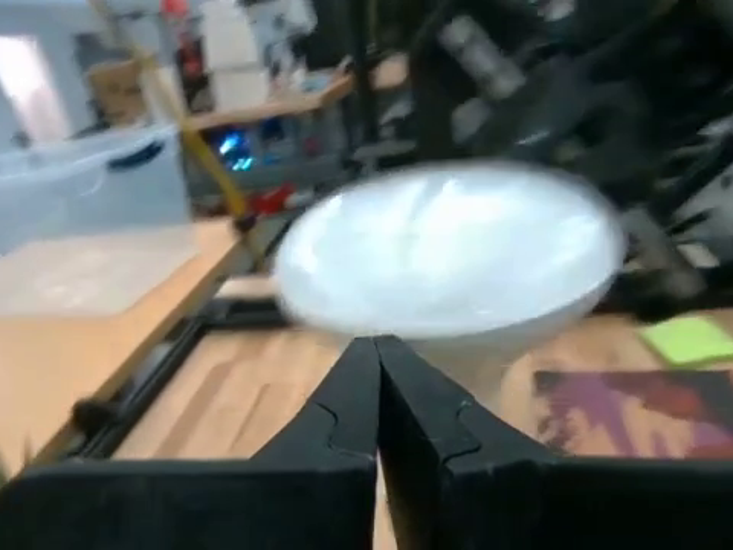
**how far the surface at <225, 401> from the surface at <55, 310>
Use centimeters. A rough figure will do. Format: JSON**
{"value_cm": 44}

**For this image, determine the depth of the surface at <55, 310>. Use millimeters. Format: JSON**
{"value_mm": 807}

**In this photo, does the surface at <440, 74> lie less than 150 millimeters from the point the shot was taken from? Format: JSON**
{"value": false}

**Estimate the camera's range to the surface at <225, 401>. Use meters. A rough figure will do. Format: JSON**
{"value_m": 0.57}

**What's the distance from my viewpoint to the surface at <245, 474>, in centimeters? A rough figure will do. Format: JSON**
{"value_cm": 3}

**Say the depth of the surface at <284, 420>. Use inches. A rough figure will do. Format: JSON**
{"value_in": 21}

